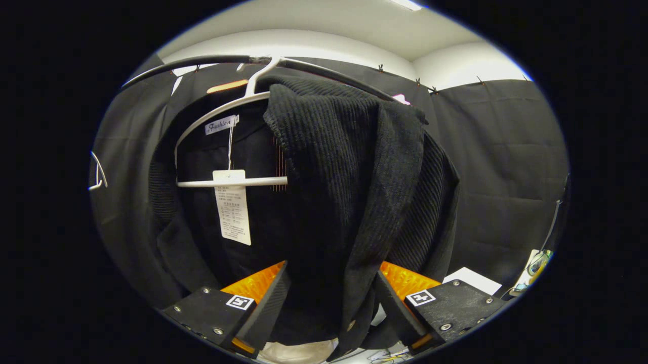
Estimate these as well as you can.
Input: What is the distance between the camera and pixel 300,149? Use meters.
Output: 0.093 m.
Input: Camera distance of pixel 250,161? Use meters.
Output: 0.163 m.
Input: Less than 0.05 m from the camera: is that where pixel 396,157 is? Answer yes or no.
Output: No.
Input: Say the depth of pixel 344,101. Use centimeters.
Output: 10.7 cm.
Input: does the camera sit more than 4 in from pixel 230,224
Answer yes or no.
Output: Yes.
